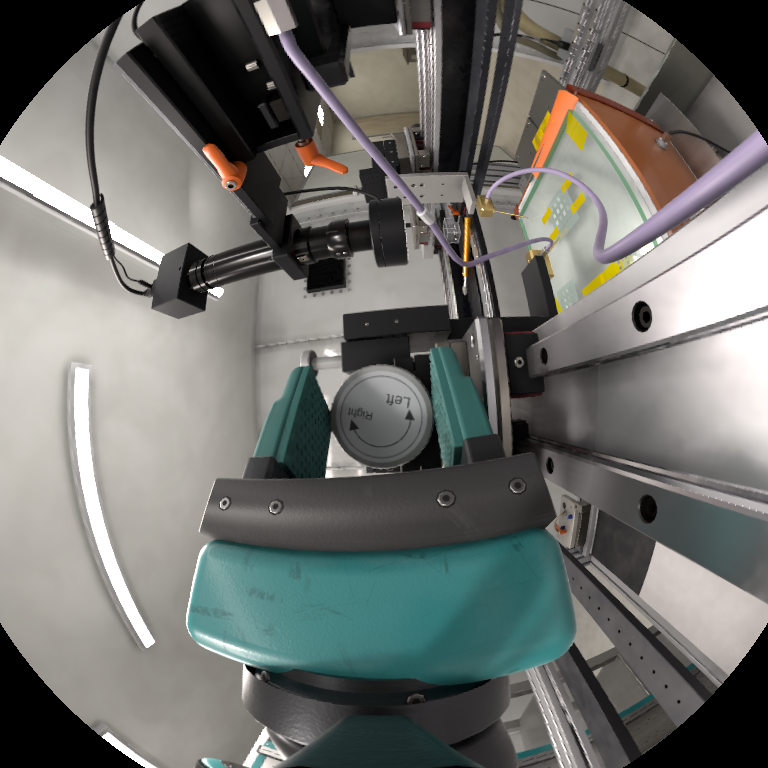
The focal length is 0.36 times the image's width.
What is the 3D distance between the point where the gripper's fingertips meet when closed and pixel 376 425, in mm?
19

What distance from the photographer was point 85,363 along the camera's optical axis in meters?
0.57

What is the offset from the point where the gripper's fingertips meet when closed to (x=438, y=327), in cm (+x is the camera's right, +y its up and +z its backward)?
(3.8, 3.7, -3.5)

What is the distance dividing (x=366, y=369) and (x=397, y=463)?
4.9 centimetres

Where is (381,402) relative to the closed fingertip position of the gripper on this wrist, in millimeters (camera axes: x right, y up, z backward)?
(3, -8, -3)

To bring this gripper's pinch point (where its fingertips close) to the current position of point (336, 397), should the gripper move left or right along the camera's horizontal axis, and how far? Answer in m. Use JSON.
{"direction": "left", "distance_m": 0.020}

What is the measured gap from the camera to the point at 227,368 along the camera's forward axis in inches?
60.81

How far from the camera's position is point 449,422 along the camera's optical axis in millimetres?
84

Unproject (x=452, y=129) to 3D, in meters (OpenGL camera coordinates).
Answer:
(0.136, 0.507, -0.362)

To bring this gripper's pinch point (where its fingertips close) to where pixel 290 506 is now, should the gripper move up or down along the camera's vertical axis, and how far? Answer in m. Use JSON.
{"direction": "down", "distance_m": 0.030}

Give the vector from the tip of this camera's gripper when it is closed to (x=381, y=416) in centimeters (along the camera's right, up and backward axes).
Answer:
(0.3, -1.4, -0.2)

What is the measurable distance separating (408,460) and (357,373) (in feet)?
0.17

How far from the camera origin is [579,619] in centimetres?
116.0

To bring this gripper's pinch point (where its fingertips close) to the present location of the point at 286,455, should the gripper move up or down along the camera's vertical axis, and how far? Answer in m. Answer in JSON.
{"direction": "down", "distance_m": 0.022}

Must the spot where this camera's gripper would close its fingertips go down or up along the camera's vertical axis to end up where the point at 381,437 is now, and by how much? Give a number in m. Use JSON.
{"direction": "down", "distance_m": 0.025}

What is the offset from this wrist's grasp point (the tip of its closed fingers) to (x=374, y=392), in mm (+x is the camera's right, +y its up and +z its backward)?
(-1, -3, -3)

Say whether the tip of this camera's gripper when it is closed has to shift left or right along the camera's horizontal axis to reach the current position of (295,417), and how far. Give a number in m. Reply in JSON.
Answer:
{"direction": "left", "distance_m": 0.029}

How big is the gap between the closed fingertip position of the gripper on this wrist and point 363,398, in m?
0.009

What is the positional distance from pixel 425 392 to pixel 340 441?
4.9 centimetres

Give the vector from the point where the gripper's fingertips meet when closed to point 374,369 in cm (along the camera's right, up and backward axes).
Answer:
(-0.1, 0.9, -0.5)
